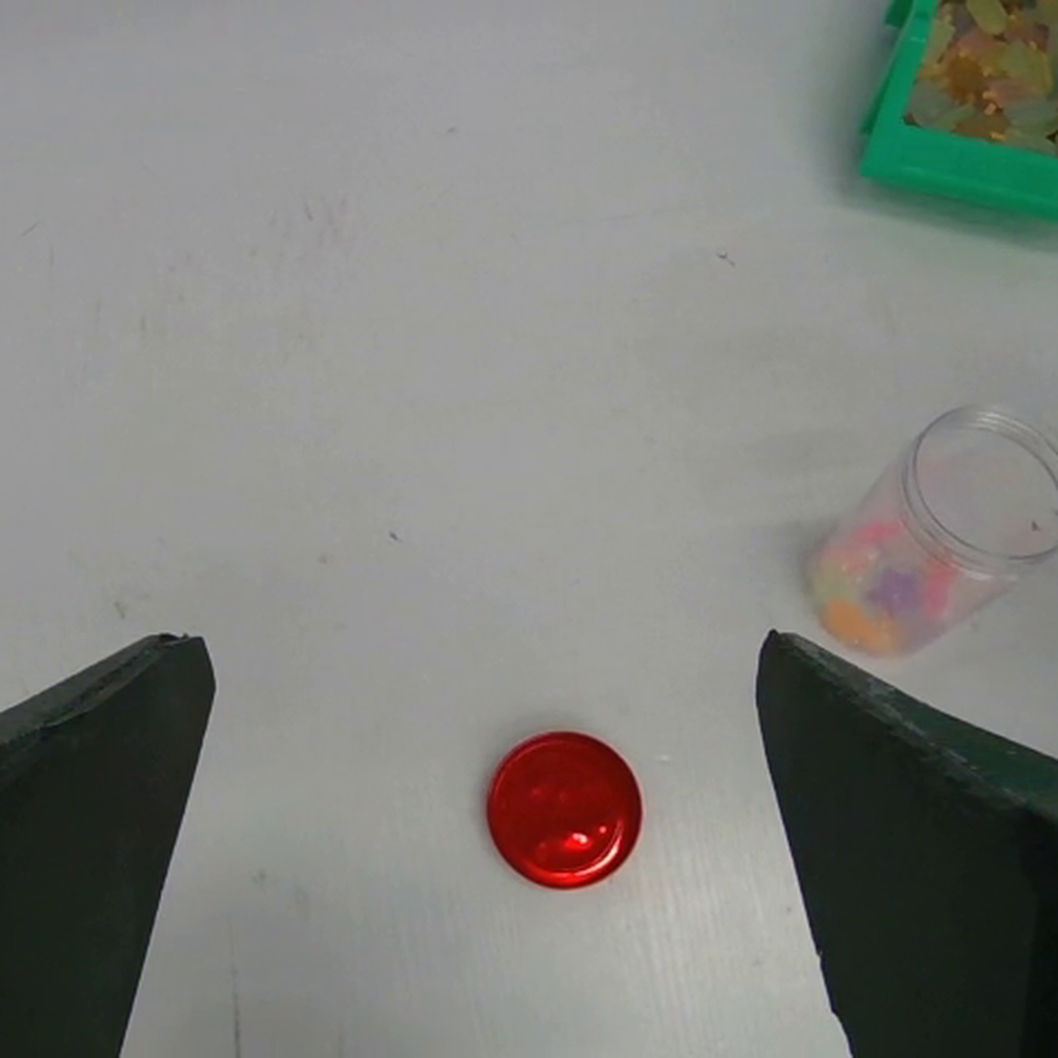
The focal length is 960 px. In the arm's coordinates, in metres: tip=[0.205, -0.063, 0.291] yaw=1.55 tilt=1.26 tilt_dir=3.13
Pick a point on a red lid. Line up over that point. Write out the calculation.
Red lid: pixel (560, 799)
Where the gripper would land: (502, 822)
Gap right in the picture ≈ 0.025 m
Gap up in the picture ≈ 0.010 m
Picture right, in the arm's axes = (cos(yaw), sin(yaw)) = (cos(1.55), sin(1.55)) = (0.021, 1.000)
Picture up, in the arm's axes = (-sin(yaw), cos(yaw)) = (-1.000, 0.021)
Move = gap right × picture right + gap up × picture up = 0.025 × (0.021, 1.000) + 0.010 × (-1.000, 0.021) = (-0.009, 0.025) m
Goal = tip + move = (0.205, -0.063) + (-0.009, 0.025) = (0.196, -0.038) m
Distance to move = √((-0.009)² + 0.025²) = 0.027 m
Lined up before moving (within 0.02 m)? 0.027 ≥ 0.02, so no
